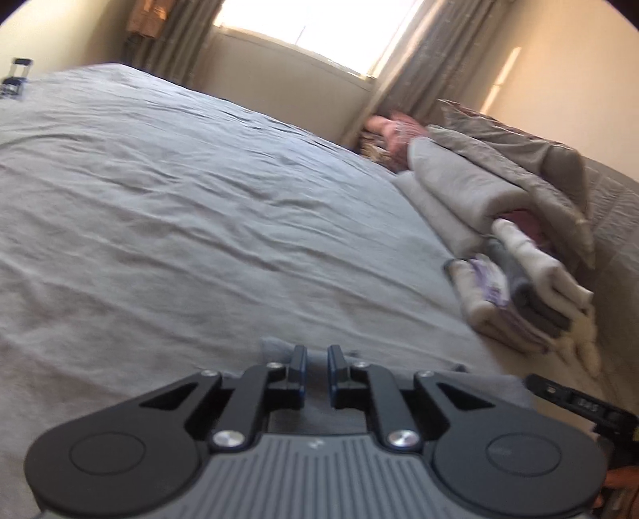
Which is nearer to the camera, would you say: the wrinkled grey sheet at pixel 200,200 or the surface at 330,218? The wrinkled grey sheet at pixel 200,200 is closer to the camera.
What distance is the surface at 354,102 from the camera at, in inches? Roughly 78.0 in.
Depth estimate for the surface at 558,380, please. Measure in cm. It's 41.0 cm away.
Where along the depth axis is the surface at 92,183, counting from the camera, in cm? Estimated at 24.5 cm.
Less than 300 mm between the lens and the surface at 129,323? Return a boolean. True
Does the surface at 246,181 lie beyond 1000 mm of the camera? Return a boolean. False
